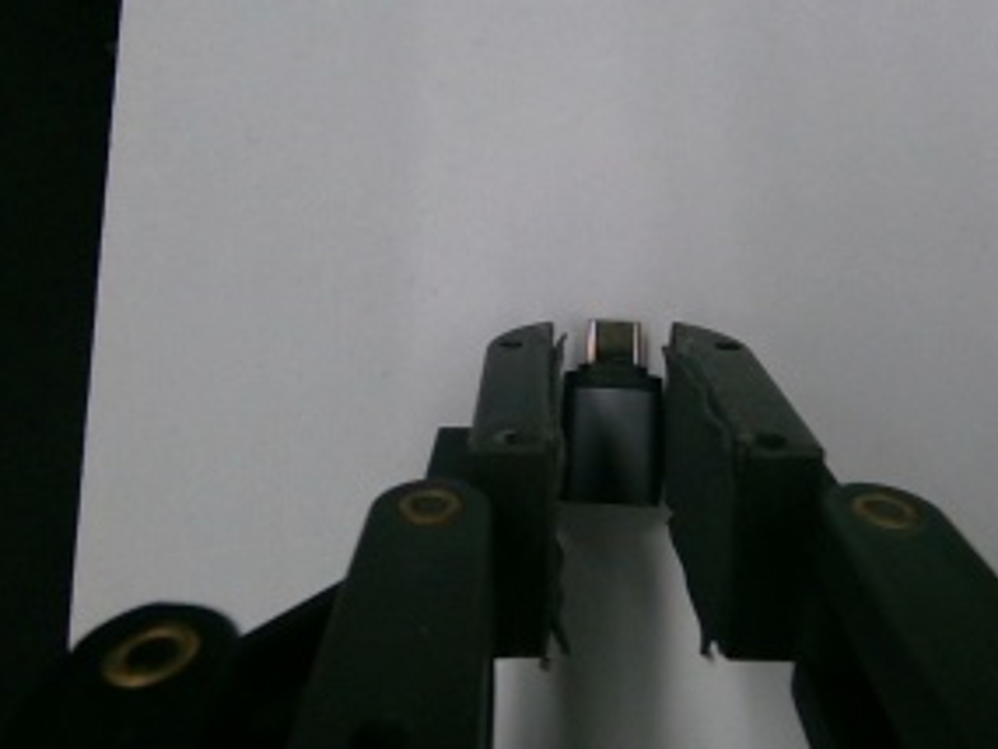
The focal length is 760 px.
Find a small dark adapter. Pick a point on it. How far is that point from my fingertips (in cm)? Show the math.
Where the fingertips would meet: at (594, 373), depth ~ 11.2 cm
Small dark adapter: at (611, 390), depth ~ 8.8 cm
Forward = object depth - fingertip depth = 8.8 - 11.2 = -2.4 cm
Right of the fingertips ~ 0.0 cm
Down from the fingertips ~ 0.1 cm
Distance = sqrt(forward**2 + right**2 + down**2) = sqrt((-2.4)**2 + 0.0**2 + 0.1**2) = 2.4 cm
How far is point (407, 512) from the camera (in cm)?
6.7
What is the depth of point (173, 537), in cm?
11.1
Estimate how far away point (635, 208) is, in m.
0.12
